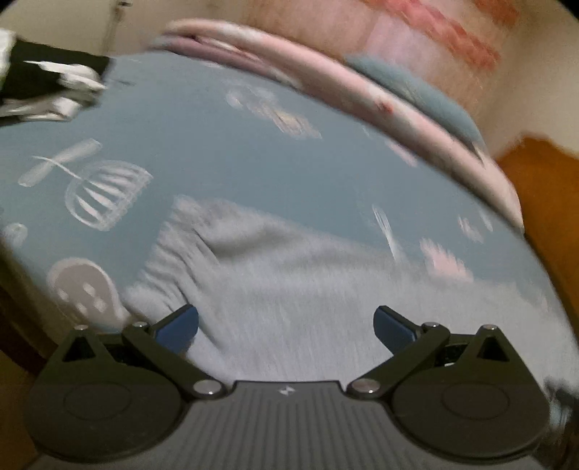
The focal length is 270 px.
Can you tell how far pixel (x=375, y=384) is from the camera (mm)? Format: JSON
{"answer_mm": 62}

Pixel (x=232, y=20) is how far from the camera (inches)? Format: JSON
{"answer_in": 74.5}

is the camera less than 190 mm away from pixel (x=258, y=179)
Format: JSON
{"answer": false}

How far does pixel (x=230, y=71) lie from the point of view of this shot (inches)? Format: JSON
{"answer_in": 32.3}

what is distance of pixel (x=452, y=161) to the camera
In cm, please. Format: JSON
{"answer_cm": 91.0}

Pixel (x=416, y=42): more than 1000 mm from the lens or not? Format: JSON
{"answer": true}

